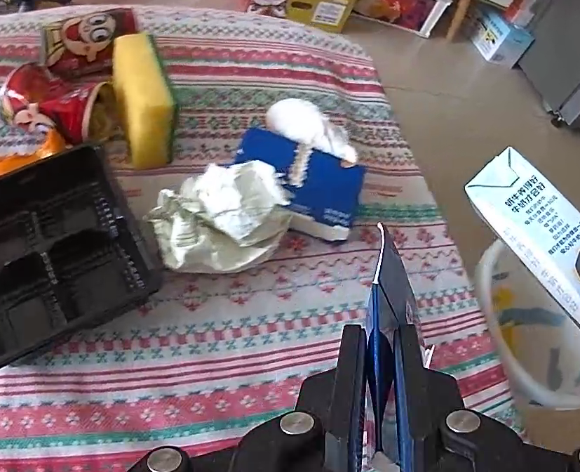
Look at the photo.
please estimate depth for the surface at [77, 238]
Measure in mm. about 241 millimeters
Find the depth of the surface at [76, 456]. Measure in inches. about 7.5 inches
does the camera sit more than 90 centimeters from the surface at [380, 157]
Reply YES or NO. NO
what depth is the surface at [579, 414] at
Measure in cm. about 68.2 centimeters
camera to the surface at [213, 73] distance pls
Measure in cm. about 37.1 centimeters
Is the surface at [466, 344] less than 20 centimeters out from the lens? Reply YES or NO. NO
